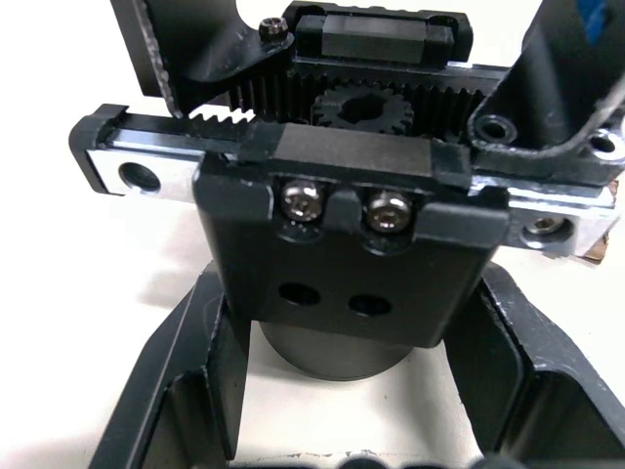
- What's the distance from my viewpoint to the spot at column 298, row 388? Measure in centimetres. Tell me briefly.
- Along the camera's viewing axis, the spot at column 298, row 388 is 9.1 cm out.
- What's the distance from my viewpoint to the spot at column 605, row 325? Measure in centimetres. Tell me briefly.
- Along the camera's viewing axis, the spot at column 605, row 325 is 10.2 cm out.
- What's the distance from my viewpoint to the spot at column 500, row 240? Measure in centimetres. Tell me briefly.
- Along the camera's viewing axis, the spot at column 500, row 240 is 4.6 cm out.
- What's the distance from my viewpoint to the spot at column 521, row 300? Measure in centimetres. Tell me briefly.
- Along the camera's viewing axis, the spot at column 521, row 300 is 6.6 cm out.
